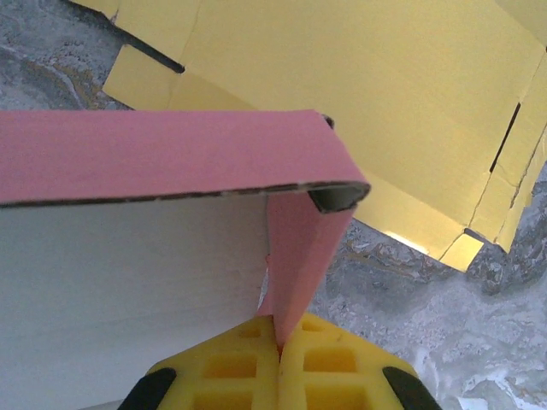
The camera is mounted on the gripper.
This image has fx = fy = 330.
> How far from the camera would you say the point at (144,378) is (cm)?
Close to 6 cm.
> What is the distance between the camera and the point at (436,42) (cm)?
It's about 19 cm away.
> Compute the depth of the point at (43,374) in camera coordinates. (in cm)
Somewhere near 13 cm.
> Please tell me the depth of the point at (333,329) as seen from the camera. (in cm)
I'd say 8 cm.
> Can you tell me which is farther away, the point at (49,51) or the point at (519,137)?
Farther: the point at (519,137)
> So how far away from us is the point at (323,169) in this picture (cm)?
Somewhere near 5 cm.
